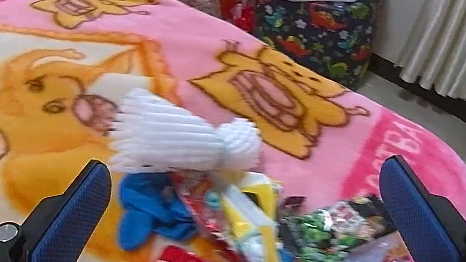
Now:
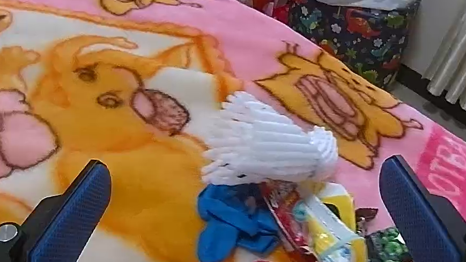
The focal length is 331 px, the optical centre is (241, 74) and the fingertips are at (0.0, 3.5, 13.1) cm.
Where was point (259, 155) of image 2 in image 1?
[152, 144]
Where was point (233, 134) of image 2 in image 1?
[128, 126]
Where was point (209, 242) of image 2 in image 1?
[126, 229]
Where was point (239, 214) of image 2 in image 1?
[152, 201]
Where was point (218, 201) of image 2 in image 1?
[131, 190]
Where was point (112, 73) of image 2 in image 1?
[57, 82]
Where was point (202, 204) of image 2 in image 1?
[121, 194]
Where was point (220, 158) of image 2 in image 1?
[122, 149]
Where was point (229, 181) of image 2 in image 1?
[136, 170]
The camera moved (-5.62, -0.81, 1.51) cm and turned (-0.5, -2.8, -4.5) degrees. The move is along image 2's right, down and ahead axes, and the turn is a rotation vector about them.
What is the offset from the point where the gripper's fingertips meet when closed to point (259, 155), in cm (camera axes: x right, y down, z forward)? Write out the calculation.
Match in image 1: (152, 144)
Lens distortion: small
Without the rotation = (152, 144) rotated by (0.5, 2.8, 4.5) degrees = (164, 134)
Disparity in x = 164 − 259 = -95 px
Pixels from centre = 164 − 241 = -77 px
Depth = (focal length × move right − pixels from centre × move ahead) / disparity = (331 × (-5.62) − (-77) × 1.51) / (-95) = (-1860.22 − (-116.27)) / (-95) = -1743.95 / (-95) = 18.4 cm
Right of the camera = (x − centre x) × depth / focal length = (259 − 241) × 18.4 / 331 = 1.0 cm
Down from the camera = (y − centre y) × depth / focal length = (155 − 74) × 18.4 / 331 = 4.5 cm
From the fingertips = (right, down, depth) − fingertips = (1.0, 4.5, 18.4) − (0.0, 3.5, 13.1) = (1.0, 1.0, 5.3) cm
Between the fingers? no
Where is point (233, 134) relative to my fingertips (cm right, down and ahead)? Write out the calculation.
Match in image 1: (128, 126)
Lens distortion: small
Without the rotation = (128, 126) rotated by (0.5, 2.8, 4.5) degrees = (142, 114)
Disparity in x = 142 − 233 = -91 px
Pixels from centre = 142 − 241 = -99 px
Depth = (focal length × move right − pixels from centre × move ahead) / disparity = (331 × (-5.62) − (-99) × 1.51) / (-91) = (-1860.22 − (-149.49)) / (-91) = -1710.73 / (-91) = 18.8 cm
Right of the camera = (x − centre x) × depth / focal length = (233 − 241) × 18.8 / 331 = -0.5 cm
Down from the camera = (y − centre y) × depth / focal length = (134 − 74) × 18.8 / 331 = 3.4 cm
From the fingertips = (right, down, depth) − fingertips = (-0.5, 3.4, 18.8) − (0.0, 3.5, 13.1) = (-0.5, -0.1, 5.7) cm
Between the fingers? no
